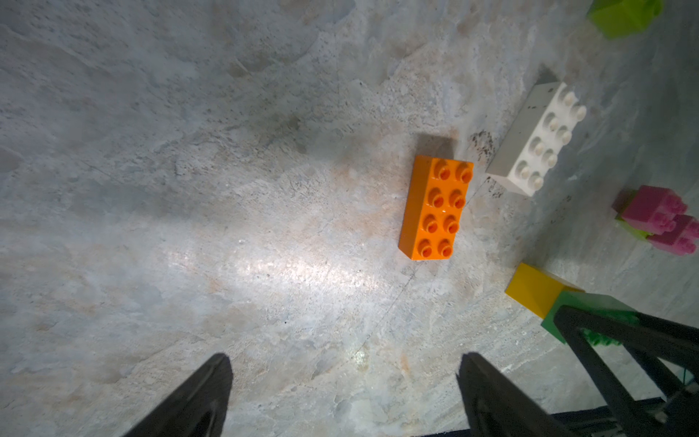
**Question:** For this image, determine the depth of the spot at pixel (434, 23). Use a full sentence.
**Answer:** Measured from the camera, the spot at pixel (434, 23) is 5.5 inches away.

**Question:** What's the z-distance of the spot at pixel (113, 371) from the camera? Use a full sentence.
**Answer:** From the viewpoint of this photo, the spot at pixel (113, 371) is 5.9 inches away.

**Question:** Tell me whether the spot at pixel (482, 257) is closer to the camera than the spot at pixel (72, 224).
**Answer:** No

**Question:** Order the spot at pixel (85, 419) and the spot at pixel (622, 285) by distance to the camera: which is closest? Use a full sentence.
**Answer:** Of the spot at pixel (85, 419) and the spot at pixel (622, 285), the camera is closer to the spot at pixel (85, 419).

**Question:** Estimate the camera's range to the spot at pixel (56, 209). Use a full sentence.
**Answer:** The spot at pixel (56, 209) lies at roughly 4.6 inches from the camera.

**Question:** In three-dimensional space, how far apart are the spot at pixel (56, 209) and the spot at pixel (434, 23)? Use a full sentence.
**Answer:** The direct distance between the spot at pixel (56, 209) and the spot at pixel (434, 23) works out to 8.4 inches.

